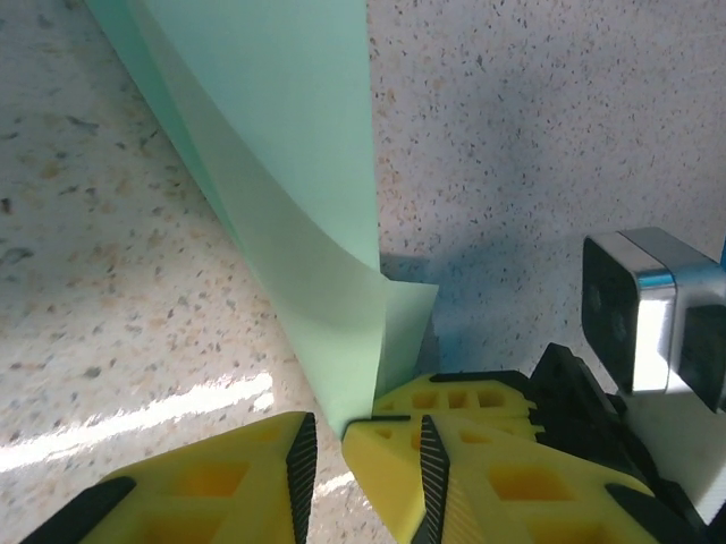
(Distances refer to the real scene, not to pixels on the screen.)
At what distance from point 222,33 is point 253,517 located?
4.76 inches

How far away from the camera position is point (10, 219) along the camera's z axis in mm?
104

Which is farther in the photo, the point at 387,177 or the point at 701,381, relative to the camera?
the point at 387,177

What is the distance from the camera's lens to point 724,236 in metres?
0.435

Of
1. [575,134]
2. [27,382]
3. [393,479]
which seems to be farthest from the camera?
[575,134]

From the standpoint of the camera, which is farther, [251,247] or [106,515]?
[251,247]

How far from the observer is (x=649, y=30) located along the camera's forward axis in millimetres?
264

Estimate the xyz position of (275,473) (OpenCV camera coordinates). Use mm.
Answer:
(-13, 29, 64)

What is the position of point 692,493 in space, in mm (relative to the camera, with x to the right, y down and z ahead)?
(96, 65, 127)

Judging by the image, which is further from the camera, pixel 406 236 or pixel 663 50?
pixel 663 50

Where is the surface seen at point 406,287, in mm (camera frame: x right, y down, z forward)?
(17, 6, 177)

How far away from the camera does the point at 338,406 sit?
0.527 ft

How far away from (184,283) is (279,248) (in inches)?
1.19

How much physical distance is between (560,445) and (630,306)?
0.049 meters

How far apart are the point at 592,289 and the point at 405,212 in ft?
0.242

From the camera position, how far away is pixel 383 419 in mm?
158

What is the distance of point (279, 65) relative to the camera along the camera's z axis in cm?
13.1

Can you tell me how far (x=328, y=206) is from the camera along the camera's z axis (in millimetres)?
146

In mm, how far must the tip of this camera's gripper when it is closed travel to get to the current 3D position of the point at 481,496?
38

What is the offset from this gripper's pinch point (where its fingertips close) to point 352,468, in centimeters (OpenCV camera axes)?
(-0.5, 3.6, 6.5)

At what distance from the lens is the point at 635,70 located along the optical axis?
26.4 centimetres

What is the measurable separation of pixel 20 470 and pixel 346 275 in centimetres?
10.5

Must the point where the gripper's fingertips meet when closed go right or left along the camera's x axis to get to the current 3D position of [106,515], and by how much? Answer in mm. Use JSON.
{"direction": "left", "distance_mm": 33}

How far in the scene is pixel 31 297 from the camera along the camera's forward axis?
0.360 ft

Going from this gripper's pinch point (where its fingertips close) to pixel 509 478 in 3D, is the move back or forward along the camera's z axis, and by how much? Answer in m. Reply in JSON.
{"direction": "back", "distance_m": 0.024}

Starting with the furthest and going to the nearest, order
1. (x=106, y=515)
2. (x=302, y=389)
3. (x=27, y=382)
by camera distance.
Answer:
(x=302, y=389)
(x=27, y=382)
(x=106, y=515)

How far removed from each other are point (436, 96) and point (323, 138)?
5.9 cm
